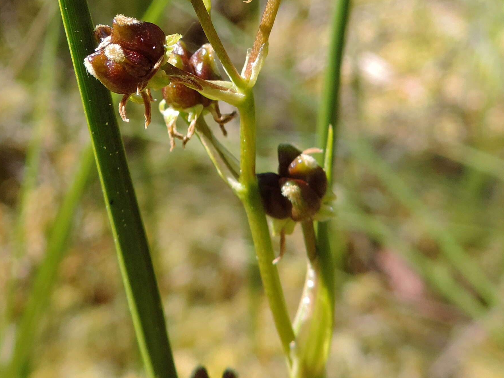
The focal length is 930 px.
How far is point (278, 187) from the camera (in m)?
0.101
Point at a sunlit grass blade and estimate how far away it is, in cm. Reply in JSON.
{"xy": [120, 198], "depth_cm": 9.8}
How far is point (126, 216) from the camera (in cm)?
9.9
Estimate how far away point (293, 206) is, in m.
0.099
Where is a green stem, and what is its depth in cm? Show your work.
Pixel: (260, 227)
Endpoints: (247, 93), (286, 353)
Span in the image = sqrt((286 - 247)^2 + (353 - 93)^2) = 263 px
True span: about 2.8 cm
Depth = focal length * true span / span in the image = 930 * 2.8 / 263 = 9.9 cm
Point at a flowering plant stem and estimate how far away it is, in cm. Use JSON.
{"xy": [291, 334], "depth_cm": 10.6}
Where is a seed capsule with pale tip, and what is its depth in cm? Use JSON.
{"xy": [127, 58], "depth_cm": 9.0}
